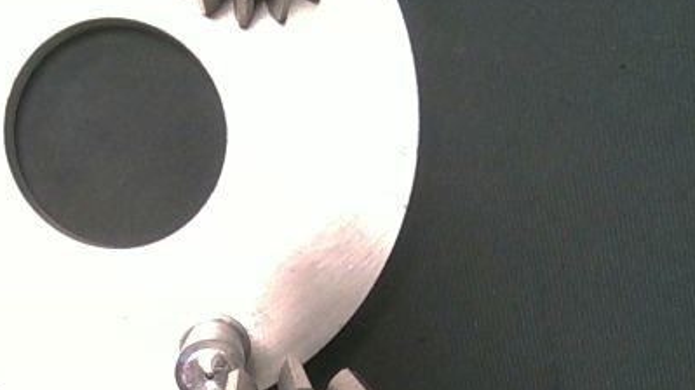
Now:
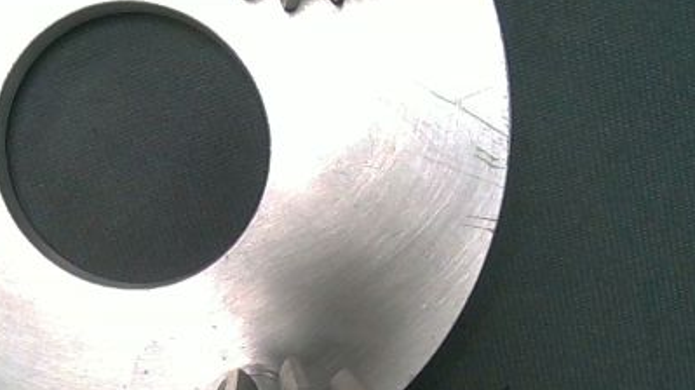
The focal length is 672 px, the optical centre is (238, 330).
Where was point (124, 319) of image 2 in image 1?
[107, 274]
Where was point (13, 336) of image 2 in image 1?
[16, 286]
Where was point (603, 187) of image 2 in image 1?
[499, 174]
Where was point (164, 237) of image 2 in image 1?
[141, 208]
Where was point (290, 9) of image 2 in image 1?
[243, 26]
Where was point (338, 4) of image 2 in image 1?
[281, 23]
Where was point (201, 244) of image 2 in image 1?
[171, 215]
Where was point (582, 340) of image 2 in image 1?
[484, 300]
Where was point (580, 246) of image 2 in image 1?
[481, 222]
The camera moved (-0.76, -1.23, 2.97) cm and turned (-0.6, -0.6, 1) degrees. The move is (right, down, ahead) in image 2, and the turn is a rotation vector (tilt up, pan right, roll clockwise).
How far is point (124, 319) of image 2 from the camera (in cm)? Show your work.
In image 1: (107, 274)
Lens distortion: small
Corrected for the turn = (107, 274) rotated by (0.6, 0.6, -1) degrees = (113, 269)
Disparity in y = 269 - 319 = -50 px
Pixels from centre = 269 - 330 = -61 px
Depth = (focal length * move down - pixels from centre * move ahead) / disparity = (672 * (-1.23) - (-61) * 2.97) / (-50) = (-826.56 - (-181.17)) / (-50) = -645.39 / (-50) = 12.9 cm
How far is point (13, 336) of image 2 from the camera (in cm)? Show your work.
In image 1: (16, 286)
Lens distortion: small
Corrected for the turn = (16, 286) rotated by (0.6, 0.6, -1) degrees = (23, 283)
Disparity in y = 283 - 336 = -53 px
Pixels from centre = 283 - 330 = -47 px
Depth = (focal length * move down - pixels from centre * move ahead) / disparity = (672 * (-1.23) - (-47) * 2.97) / (-53) = (-826.56 - (-139.59)) / (-53) = -686.97 / (-53) = 13.0 cm
